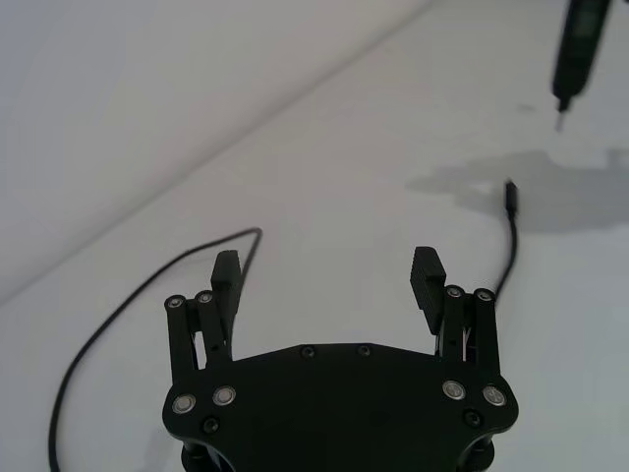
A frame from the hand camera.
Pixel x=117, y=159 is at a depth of 44.3 centimetres.
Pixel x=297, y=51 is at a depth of 57.8 centimetres.
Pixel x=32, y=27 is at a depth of 35.7 centimetres.
